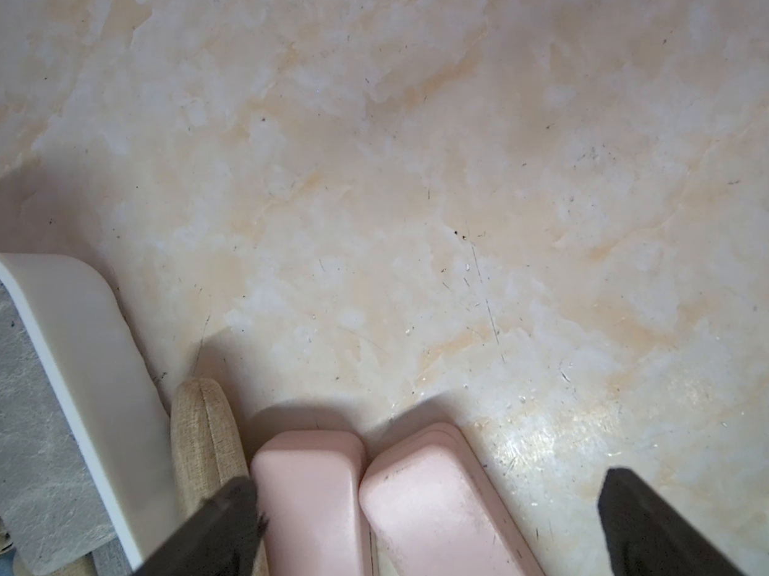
Straight-line range from the fingertips to the pink case seen at (433, 506): 16.3 centimeters.
